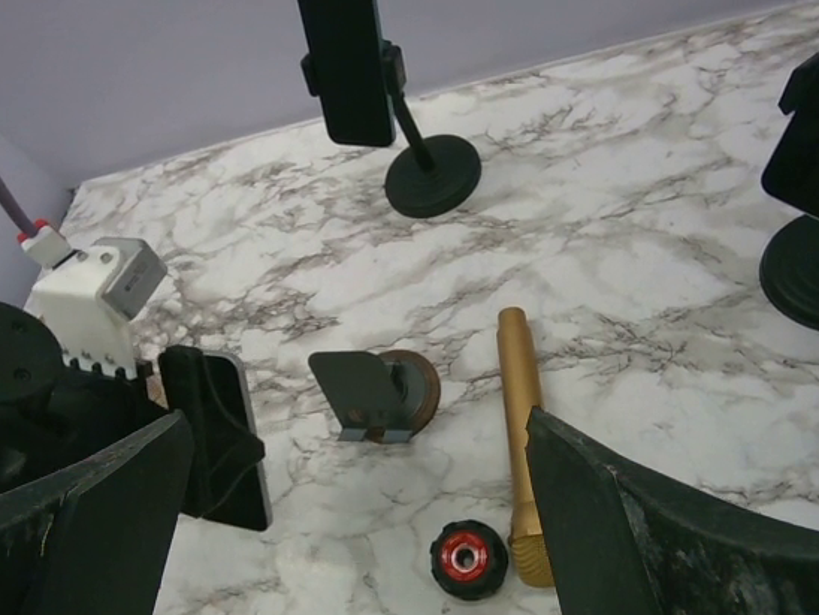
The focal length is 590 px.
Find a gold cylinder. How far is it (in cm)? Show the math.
Pixel: (514, 338)
Edges: (516, 307), (533, 586)
Apparent span = √((533 - 516)² + (586 - 307)²) = 280 px
True span ≈ 23.4 cm
Depth = focal length · true span / apparent span = 590 · 23.4 / 280 = 49.3 cm
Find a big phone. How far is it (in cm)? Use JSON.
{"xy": [341, 18], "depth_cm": 47.6}
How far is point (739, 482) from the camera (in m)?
0.419
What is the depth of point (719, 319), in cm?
47.7
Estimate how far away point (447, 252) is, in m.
0.617
